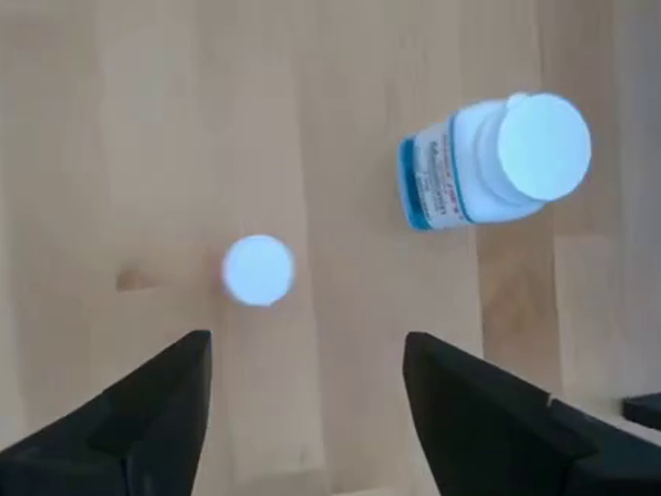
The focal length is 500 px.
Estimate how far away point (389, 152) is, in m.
0.256
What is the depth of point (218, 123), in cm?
24.0
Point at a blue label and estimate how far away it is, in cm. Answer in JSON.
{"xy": [436, 176], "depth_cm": 21.6}
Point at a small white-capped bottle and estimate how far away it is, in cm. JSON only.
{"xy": [479, 166], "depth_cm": 18.7}
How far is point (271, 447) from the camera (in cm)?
24.7
